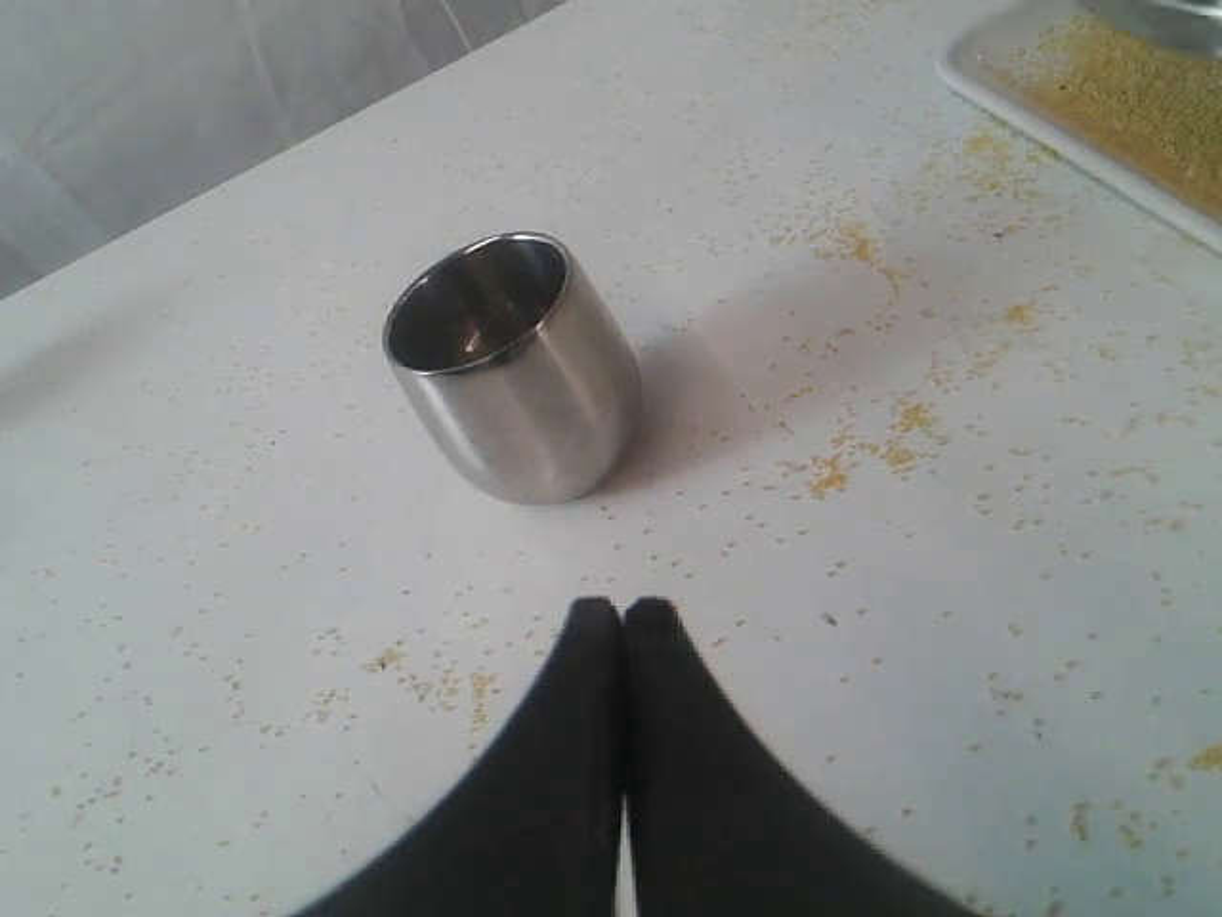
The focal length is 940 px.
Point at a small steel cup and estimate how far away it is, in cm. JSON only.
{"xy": [510, 358], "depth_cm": 27.8}
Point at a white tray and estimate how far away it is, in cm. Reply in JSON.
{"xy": [969, 65], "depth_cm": 42.8}
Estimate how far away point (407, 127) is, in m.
0.629
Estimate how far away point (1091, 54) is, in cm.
39.9
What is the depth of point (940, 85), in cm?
42.8
